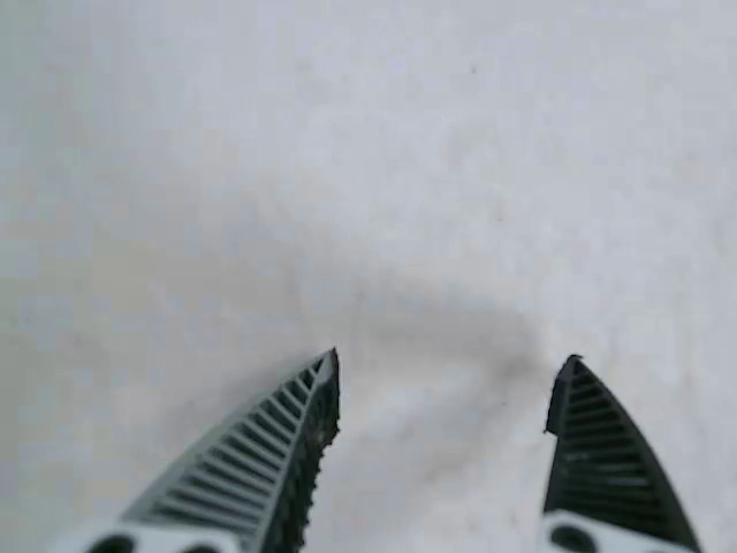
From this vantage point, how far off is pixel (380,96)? 4.9 inches
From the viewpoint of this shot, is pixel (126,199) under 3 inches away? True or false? false
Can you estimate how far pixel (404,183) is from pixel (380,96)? 0.8 inches
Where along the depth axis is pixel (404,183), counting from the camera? 5.0 inches
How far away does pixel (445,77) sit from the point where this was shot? 4.8 inches
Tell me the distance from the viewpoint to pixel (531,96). 4.9 inches
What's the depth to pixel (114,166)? 4.9 inches
